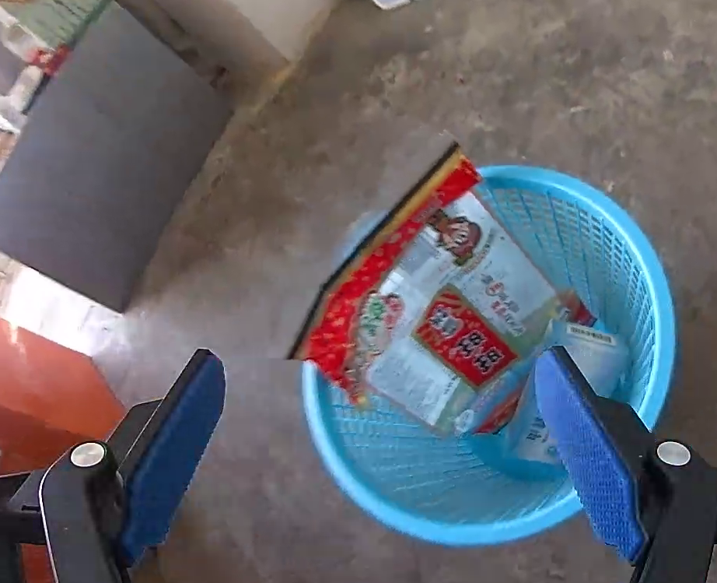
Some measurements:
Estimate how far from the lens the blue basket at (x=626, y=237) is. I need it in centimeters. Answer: 25.6
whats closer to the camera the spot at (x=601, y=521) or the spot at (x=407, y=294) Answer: spot at (x=601, y=521)
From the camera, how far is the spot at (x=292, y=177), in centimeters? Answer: 82.4
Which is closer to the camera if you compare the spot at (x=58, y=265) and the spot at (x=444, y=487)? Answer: spot at (x=444, y=487)
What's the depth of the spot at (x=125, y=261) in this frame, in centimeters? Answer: 96.3
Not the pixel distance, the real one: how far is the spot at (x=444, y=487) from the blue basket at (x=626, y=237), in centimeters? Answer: 21.4
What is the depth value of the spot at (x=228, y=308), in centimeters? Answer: 78.2
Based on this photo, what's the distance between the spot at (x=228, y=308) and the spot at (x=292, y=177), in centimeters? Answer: 25.5
